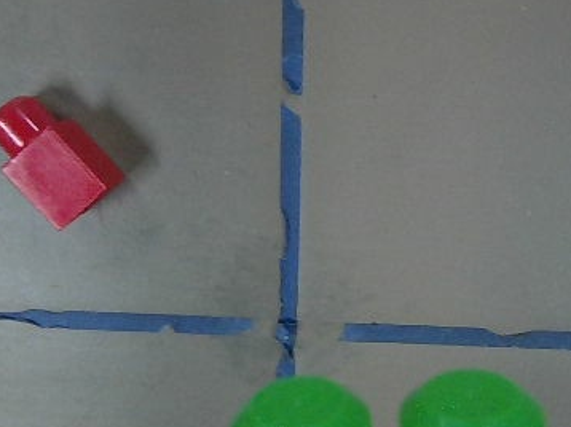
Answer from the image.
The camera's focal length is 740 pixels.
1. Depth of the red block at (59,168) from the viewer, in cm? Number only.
32.7
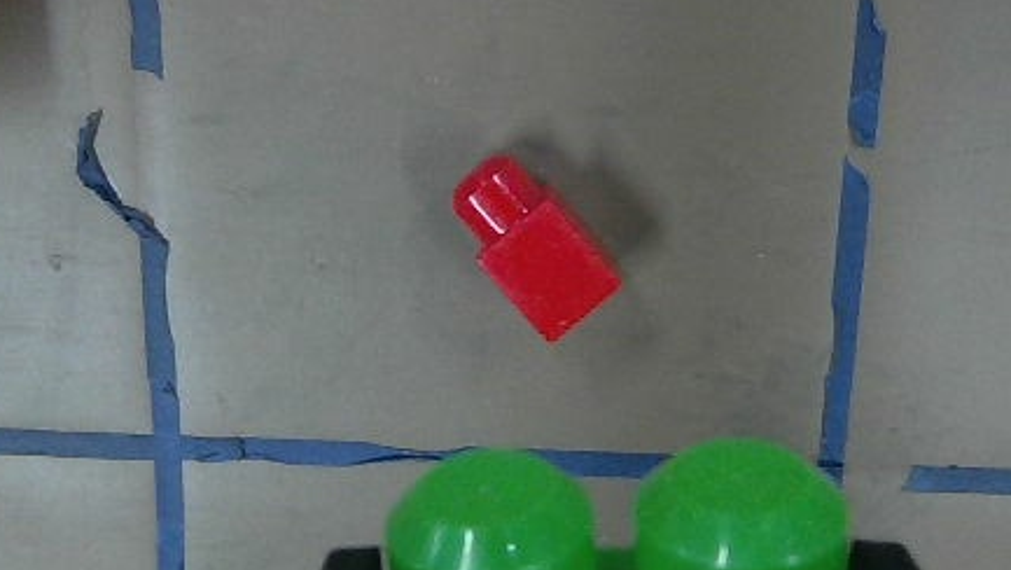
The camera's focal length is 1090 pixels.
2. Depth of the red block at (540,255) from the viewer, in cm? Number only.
34.3
